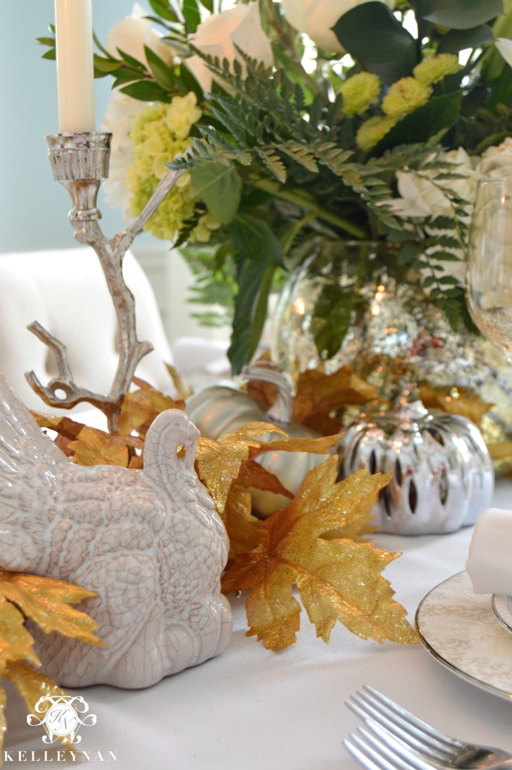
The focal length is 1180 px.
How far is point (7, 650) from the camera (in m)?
0.546
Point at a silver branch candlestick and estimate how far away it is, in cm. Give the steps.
Location: (110, 252)
Edge pixels: (95, 131), (110, 431)
Size in the image = √((110 - 95)² + (431 - 131)²) = 300 px
Real size ≈ 17.3 cm
Distance from the camera = focal length · real size / size in the image = 1180 · 17.3 / 300 = 68.0 cm
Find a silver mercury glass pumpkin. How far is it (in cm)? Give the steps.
Location: (422, 469)
Edge pixels: (348, 428), (488, 504)
Size in the image = √((488 - 348)² + (504 - 428)²) = 159 px
Real size ≈ 10.3 cm
Distance from the camera = focal length · real size / size in the image = 1180 · 10.3 / 159 = 76.4 cm
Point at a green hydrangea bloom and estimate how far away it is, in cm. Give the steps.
Location: (152, 160)
Edge pixels: (160, 104), (168, 238)
Size in the image = √((168 - 160)² + (238 - 104)²) = 134 px
Real size ≈ 8.9 cm
Distance from the camera = focal length · real size / size in the image = 1180 · 8.9 / 134 = 78.4 cm
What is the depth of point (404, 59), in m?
0.784
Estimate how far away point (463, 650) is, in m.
0.591
